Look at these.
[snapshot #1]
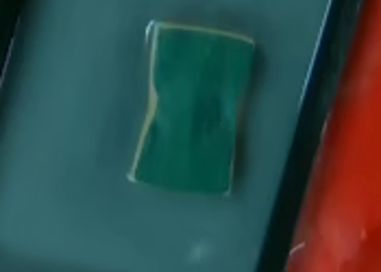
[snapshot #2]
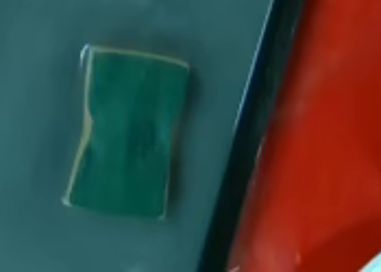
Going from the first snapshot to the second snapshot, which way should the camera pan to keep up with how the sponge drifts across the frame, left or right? left
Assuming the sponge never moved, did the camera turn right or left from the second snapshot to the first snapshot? left
